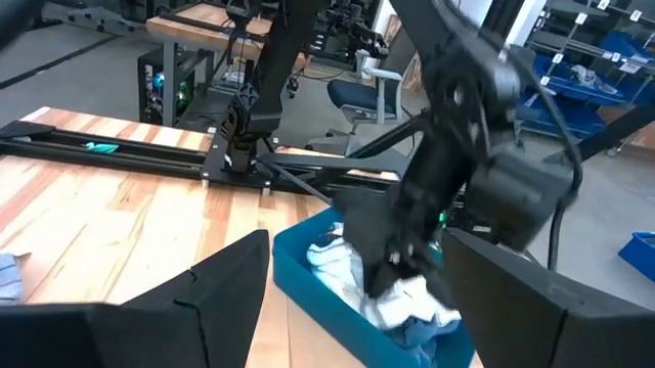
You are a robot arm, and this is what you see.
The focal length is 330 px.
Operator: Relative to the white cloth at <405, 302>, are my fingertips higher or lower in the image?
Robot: Higher.
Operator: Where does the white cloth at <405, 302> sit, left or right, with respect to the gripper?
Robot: Right.
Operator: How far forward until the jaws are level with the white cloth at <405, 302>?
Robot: 20.8 cm.
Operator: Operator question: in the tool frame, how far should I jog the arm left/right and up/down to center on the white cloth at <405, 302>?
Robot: Right by 7.4 cm, down by 19.2 cm.
